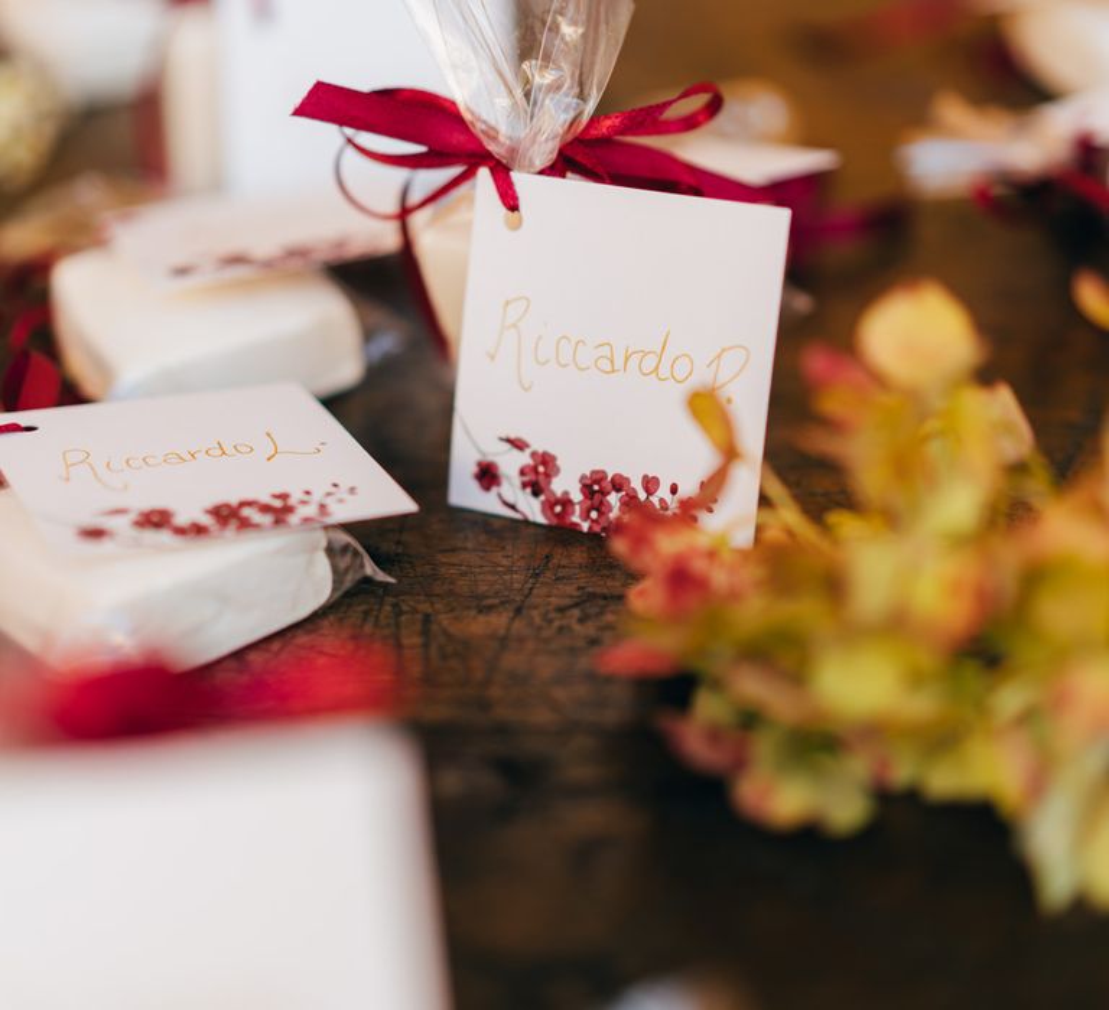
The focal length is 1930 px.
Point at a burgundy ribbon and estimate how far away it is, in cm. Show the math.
Location: (575, 156)
Endpoints: (293, 113), (766, 195)
Span in the image = sqrt((766 - 293)**2 + (195 - 113)**2) = 480 px
Real span ~ 8.4 cm
Distance = focal length * real span / span in the image = 1930 * 8.4 / 480 = 33.8 cm
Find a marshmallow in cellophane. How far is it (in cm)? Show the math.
Location: (201, 332)
Endpoints: (57, 323), (363, 341)
Span in the image = sqrt((363 - 57)**2 + (341 - 323)**2) = 307 px
Real span ~ 6.1 cm
Distance = focal length * real span / span in the image = 1930 * 6.1 / 307 = 38.3 cm
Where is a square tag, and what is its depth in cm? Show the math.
Location: (611, 349)
Endpoints: (501, 514), (712, 202)
Span in the image = sqrt((712 - 501)**2 + (514 - 202)**2) = 377 px
Real span ~ 6.4 cm
Distance = focal length * real span / span in the image = 1930 * 6.4 / 377 = 32.8 cm
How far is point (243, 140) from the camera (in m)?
0.446
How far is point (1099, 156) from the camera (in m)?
0.449
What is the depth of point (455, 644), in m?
0.309
